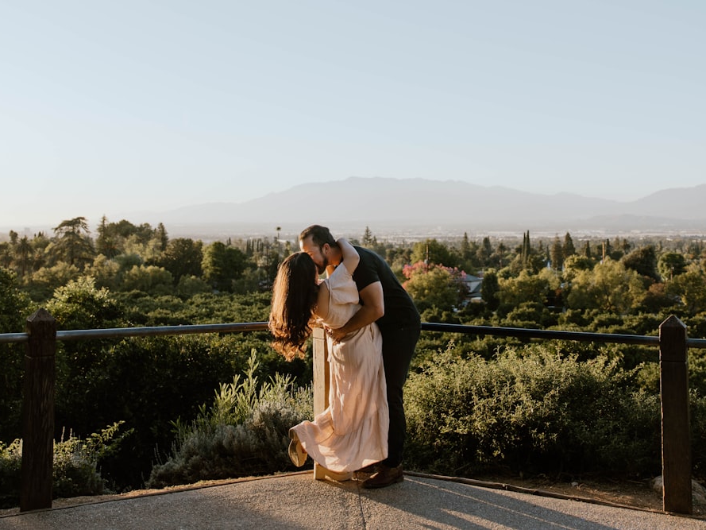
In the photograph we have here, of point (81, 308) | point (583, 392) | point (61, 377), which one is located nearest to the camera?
point (583, 392)

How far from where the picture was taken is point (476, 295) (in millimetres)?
56116

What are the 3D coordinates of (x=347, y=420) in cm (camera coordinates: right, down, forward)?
(-3, 79, 348)

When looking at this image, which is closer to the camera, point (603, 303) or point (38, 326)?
point (38, 326)

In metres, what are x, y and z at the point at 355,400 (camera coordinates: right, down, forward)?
(0.01, 0.68, 3.46)

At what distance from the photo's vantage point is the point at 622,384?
31.7ft

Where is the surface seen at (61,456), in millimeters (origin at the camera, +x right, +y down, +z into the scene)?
(-1875, 1232, 4341)

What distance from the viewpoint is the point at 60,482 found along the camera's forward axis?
416 cm

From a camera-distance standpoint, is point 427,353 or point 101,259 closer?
point 427,353

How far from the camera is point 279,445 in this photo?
14.8 ft

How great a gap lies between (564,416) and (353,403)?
187 centimetres

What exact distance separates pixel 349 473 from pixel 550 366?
6.41 feet

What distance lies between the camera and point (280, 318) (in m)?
3.32

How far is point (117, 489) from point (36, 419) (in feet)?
9.57

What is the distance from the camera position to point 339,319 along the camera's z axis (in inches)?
132

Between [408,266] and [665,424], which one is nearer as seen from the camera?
[665,424]

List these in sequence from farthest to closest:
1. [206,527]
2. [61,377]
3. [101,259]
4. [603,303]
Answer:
[101,259] → [603,303] → [61,377] → [206,527]

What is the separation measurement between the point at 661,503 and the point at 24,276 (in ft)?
178

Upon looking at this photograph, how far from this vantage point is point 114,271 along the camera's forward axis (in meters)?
51.3

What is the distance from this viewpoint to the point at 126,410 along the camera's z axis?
7602 millimetres

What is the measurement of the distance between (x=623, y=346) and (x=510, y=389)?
37.7 ft

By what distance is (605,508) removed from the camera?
338 centimetres

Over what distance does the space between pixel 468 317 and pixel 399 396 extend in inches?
1057
